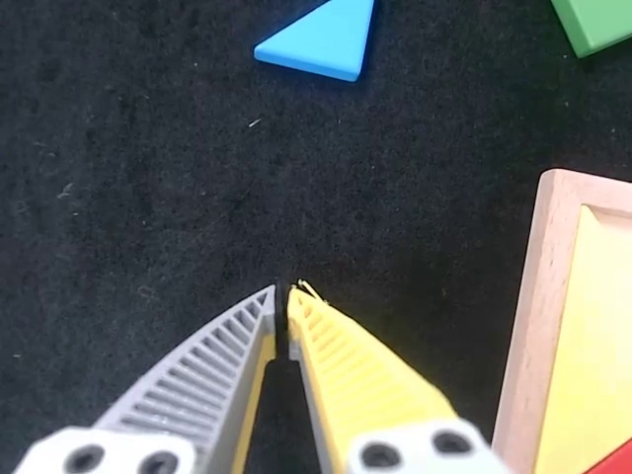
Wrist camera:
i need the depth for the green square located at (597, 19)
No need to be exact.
6 inches

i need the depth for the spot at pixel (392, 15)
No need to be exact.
6 inches

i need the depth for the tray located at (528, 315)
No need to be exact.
5 inches

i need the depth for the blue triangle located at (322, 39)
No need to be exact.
5 inches

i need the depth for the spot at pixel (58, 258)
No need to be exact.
5 inches

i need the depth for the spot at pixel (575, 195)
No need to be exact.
6 inches

